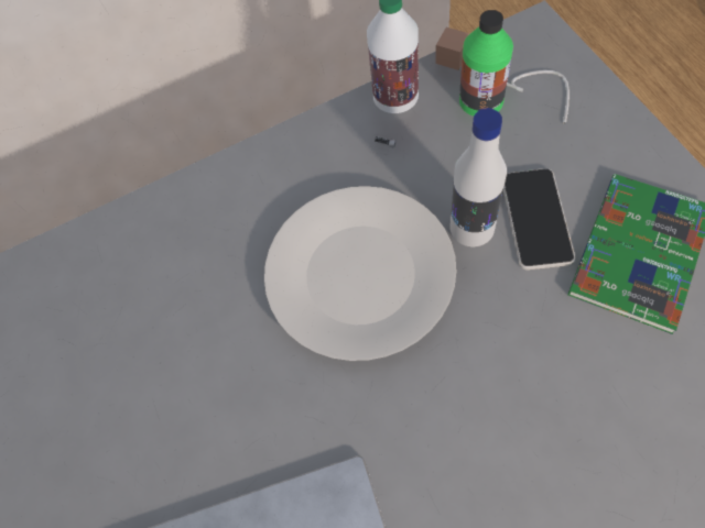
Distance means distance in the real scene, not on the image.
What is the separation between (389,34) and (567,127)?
0.970 ft

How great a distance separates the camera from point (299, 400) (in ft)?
2.592

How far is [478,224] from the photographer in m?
0.804

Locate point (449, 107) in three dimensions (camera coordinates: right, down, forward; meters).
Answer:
(0.147, -0.236, 0.963)

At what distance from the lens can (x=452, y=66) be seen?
0.991 metres

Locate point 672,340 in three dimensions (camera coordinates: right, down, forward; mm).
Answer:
(389, 93, 777)

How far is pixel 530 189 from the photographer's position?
878 mm

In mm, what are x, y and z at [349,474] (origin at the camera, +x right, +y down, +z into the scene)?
(-3, 242, 735)

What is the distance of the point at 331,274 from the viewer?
33.72 inches

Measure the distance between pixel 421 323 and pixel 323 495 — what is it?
0.234 meters

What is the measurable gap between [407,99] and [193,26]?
44.2cm

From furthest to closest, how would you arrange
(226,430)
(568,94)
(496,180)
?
1. (568,94)
2. (226,430)
3. (496,180)

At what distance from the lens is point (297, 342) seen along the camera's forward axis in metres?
0.823

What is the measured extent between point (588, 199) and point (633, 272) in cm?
12.3

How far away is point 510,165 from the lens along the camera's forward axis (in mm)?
908

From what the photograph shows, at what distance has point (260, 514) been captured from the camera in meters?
0.725

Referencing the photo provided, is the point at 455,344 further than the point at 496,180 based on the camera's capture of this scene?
Yes

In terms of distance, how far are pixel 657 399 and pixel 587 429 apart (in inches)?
3.55

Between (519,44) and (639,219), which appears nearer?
(639,219)

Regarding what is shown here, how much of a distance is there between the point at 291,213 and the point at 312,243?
0.204ft

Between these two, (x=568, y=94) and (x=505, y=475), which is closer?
(x=505, y=475)

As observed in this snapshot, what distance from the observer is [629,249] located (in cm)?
82.0

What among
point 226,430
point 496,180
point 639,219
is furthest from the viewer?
point 639,219
